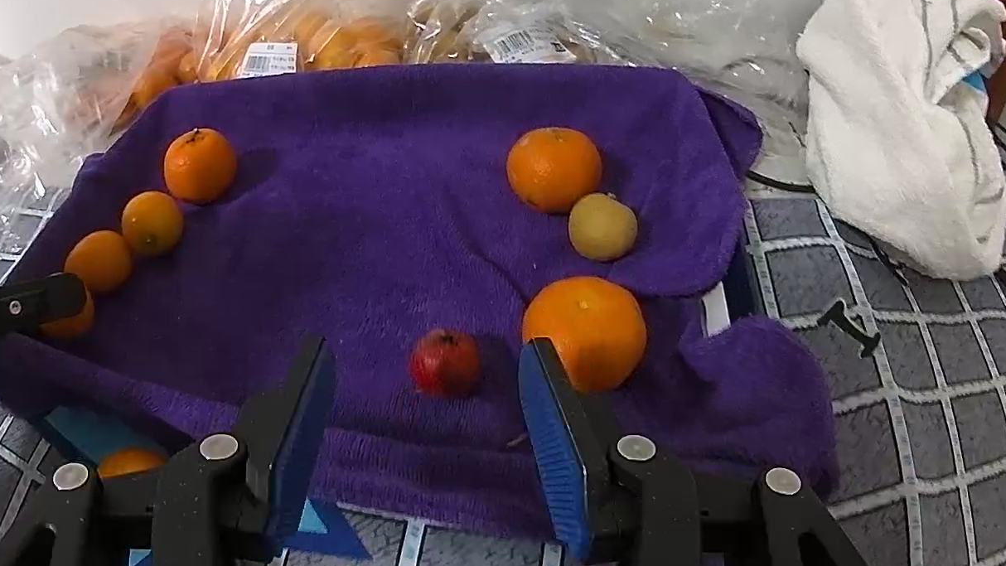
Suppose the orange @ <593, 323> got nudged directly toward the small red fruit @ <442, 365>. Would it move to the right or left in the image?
left
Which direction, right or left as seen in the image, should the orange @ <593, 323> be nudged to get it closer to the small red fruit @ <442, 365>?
left
